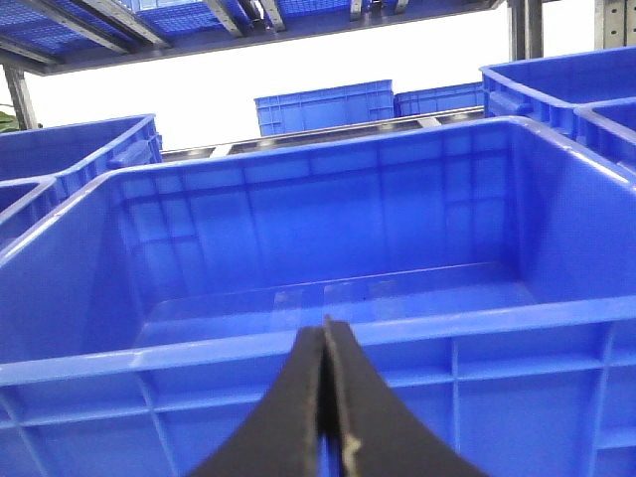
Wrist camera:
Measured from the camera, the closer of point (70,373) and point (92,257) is point (70,373).
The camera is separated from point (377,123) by 1.189 m.
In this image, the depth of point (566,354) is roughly 0.212 m.
